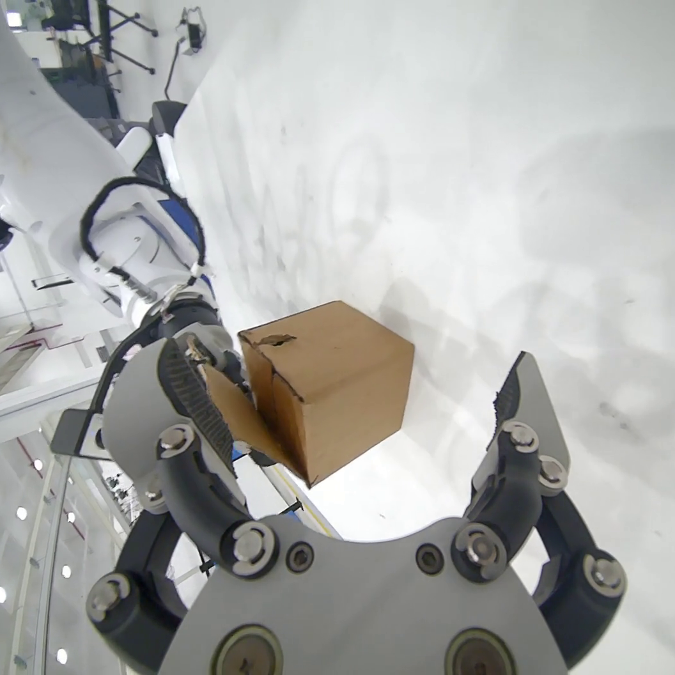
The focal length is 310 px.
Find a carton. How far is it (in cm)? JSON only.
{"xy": [362, 358], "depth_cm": 17.6}
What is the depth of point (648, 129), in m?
0.081
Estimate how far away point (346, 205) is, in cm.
19.9
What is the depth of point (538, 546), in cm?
16.6
